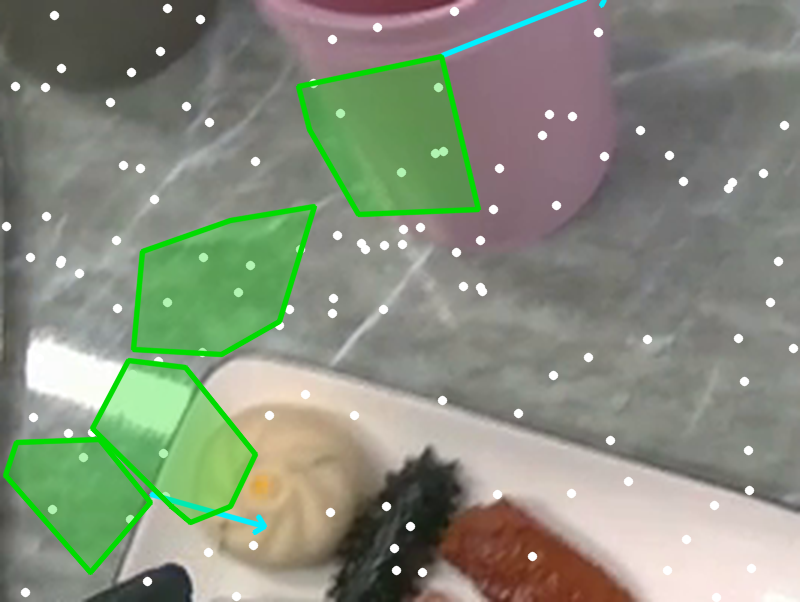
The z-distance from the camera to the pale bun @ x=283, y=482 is 40.1 centimeters.
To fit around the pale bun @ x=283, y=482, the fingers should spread 5.9 centimeters.
